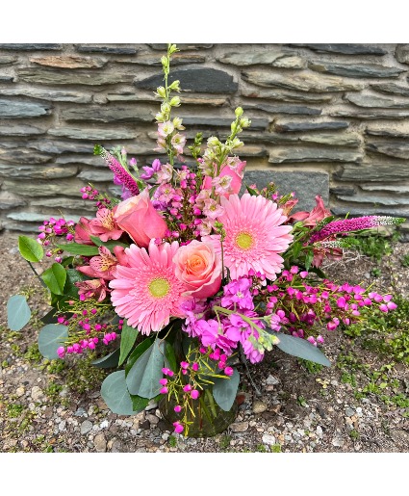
I want to know how far the floral arrangement is from the camera. Measure in mm. Tell me briefly.
822 mm, roughly.

How far apart, point to point, are the green leaf near <147, 372> and the pink gerbera daisy near <148, 287> in mm? Tell me briefly.
Around 102 mm, point to point.

Give me the range from the camera to the pink gerbera daisy near <148, 287>. Measure in mm. Tell me briefly.
Roughly 859 mm.

